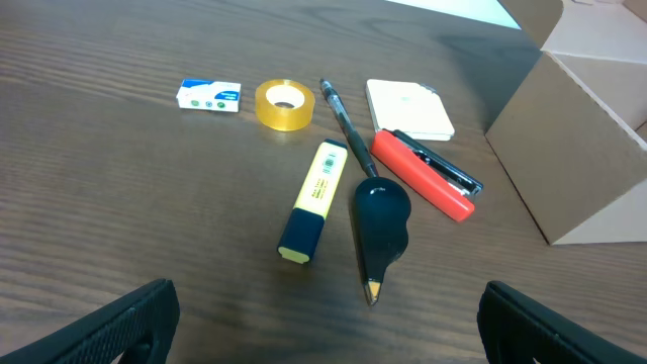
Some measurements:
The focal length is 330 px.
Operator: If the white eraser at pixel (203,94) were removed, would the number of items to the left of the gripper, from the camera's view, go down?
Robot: Yes
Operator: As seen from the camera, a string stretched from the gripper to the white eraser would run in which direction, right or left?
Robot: Left
